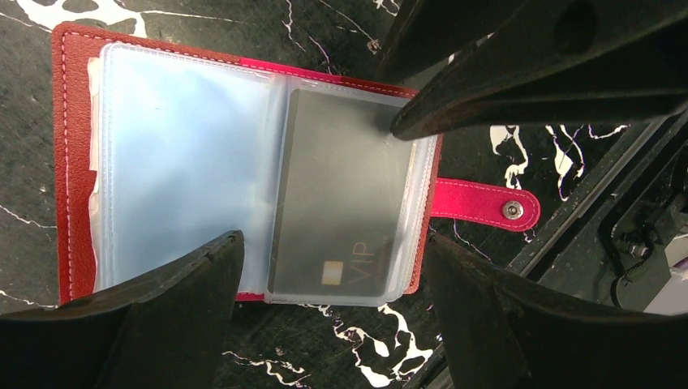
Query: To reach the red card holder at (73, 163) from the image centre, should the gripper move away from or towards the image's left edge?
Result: towards
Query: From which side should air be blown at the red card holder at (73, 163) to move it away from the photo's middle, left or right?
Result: right
